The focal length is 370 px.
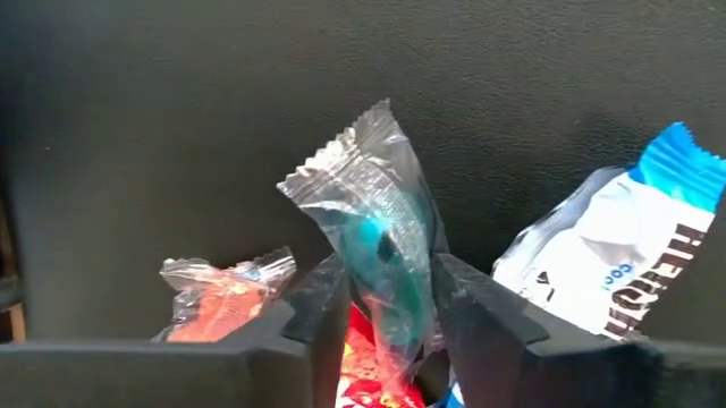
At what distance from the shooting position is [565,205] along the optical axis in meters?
0.09

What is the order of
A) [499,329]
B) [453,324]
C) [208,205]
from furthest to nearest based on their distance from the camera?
[208,205] → [453,324] → [499,329]

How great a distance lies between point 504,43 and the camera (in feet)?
0.28

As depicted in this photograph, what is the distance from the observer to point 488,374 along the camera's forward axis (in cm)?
7.3

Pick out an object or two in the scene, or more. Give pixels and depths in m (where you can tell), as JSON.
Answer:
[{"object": "red sweet", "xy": [221, 297], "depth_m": 0.109}, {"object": "clear-wrapped teal sweet", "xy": [380, 244]}, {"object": "blue-and-white sweet", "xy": [618, 266], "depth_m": 0.080}]

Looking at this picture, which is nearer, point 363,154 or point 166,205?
point 363,154

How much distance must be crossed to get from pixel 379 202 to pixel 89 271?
11.1 cm

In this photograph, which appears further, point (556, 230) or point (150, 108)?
point (150, 108)

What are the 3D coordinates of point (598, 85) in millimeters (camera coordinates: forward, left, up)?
(85, -54, 28)

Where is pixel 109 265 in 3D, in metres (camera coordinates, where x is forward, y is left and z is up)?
(0.126, 0.089, -0.020)

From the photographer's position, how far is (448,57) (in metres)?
0.09

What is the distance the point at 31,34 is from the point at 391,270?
0.12 metres

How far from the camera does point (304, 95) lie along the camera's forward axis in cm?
9.8

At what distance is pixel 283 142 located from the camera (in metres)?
0.10

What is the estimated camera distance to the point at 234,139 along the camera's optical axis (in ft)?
0.34

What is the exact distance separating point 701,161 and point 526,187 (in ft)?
0.11

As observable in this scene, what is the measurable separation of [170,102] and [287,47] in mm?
39

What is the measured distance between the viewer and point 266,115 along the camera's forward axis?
0.332ft
